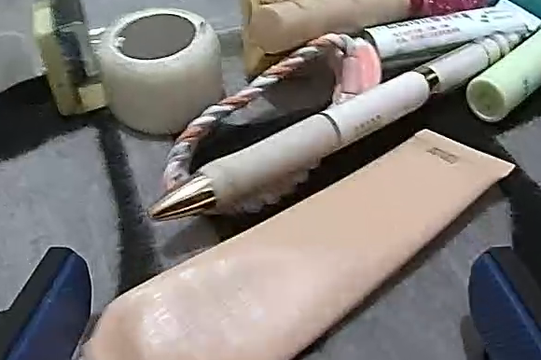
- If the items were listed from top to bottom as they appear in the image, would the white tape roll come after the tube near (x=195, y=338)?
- No
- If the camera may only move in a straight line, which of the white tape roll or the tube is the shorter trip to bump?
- The tube
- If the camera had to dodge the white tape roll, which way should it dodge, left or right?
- Right
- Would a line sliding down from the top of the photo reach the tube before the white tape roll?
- No
